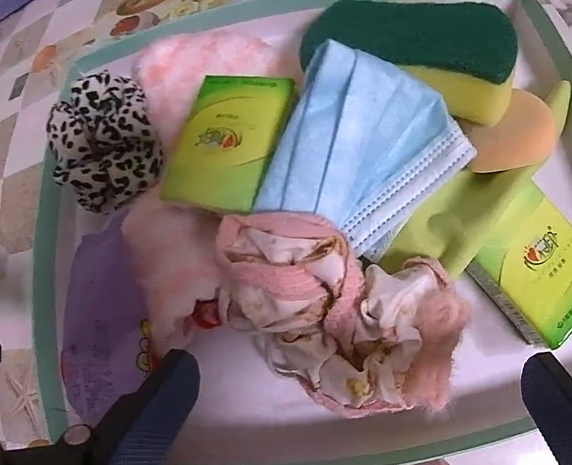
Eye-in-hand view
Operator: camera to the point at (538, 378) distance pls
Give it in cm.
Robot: 8.2 centimeters.
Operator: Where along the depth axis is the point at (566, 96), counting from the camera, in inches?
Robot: 6.0 inches.
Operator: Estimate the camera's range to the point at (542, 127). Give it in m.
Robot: 0.137 meters.
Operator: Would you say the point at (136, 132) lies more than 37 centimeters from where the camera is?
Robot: No.
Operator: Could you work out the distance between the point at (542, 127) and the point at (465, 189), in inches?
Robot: 1.8 inches.
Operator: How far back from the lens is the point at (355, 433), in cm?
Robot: 15.0 centimeters.
